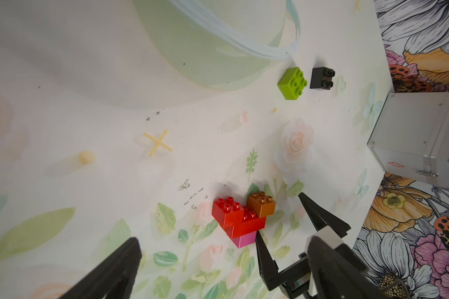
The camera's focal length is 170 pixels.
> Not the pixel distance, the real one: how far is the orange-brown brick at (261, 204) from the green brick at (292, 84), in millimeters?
about 170 millimeters
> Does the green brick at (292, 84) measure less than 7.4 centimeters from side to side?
yes
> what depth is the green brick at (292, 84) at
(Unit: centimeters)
about 25.1 centimeters
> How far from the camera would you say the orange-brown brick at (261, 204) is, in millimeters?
about 256 millimeters
